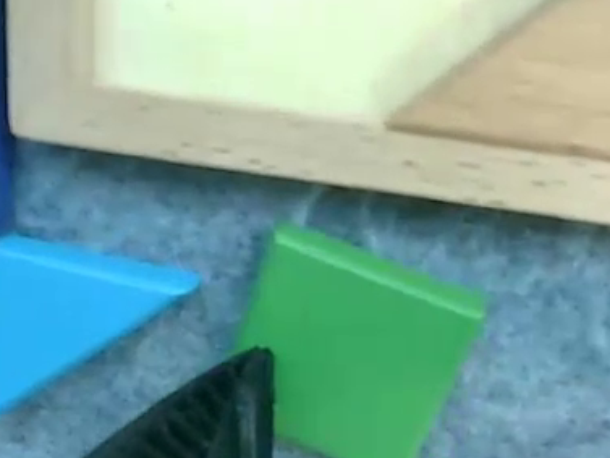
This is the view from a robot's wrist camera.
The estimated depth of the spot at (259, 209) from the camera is 11.9 centimeters.
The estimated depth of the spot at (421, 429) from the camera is 11.8 centimeters.
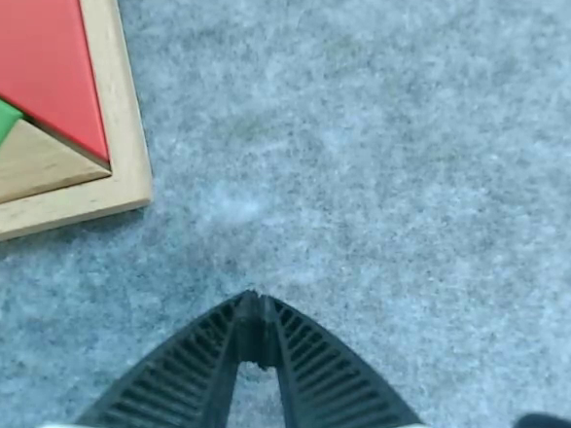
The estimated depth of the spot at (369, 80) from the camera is 14.5 centimeters.
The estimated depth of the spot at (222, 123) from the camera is 14.4 centimeters.
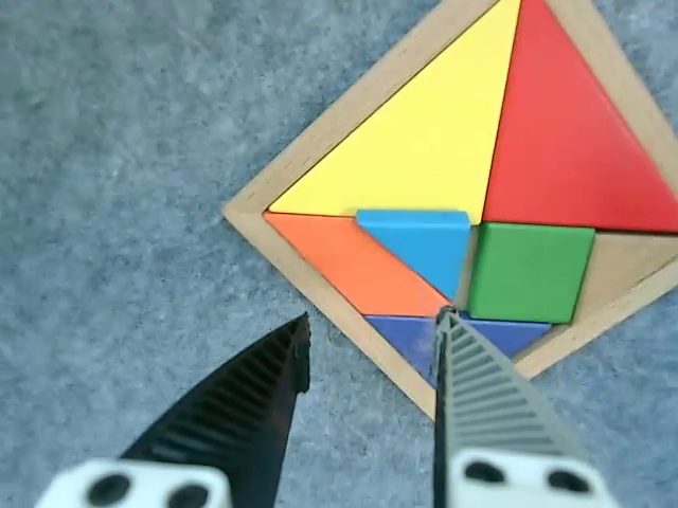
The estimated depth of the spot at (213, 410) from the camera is 9.2 centimeters.
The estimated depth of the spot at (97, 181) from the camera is 16.3 centimeters.
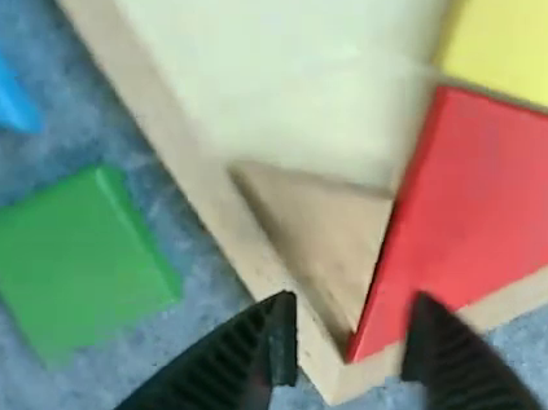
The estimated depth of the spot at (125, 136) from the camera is 13.4 centimeters.
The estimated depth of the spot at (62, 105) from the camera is 13.3 centimeters.
